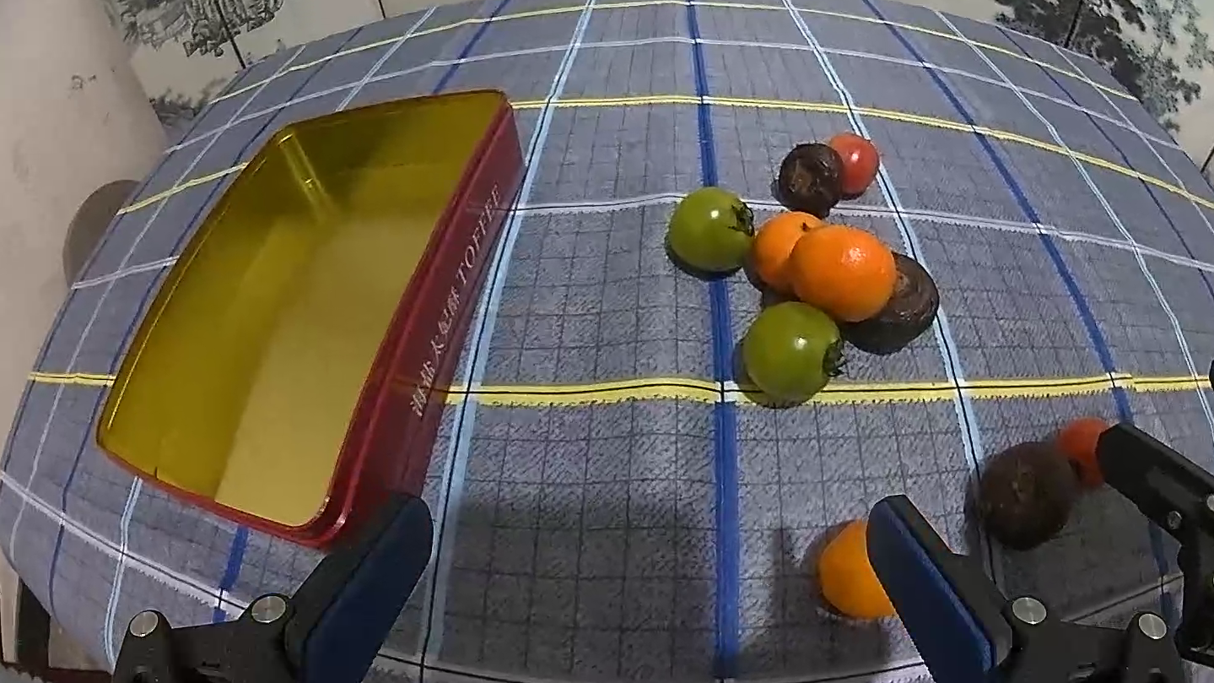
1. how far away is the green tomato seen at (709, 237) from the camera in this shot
Approximately 8.2 in
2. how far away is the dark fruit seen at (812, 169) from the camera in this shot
Approximately 9.2 in
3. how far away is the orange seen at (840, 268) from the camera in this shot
Approximately 6.5 in
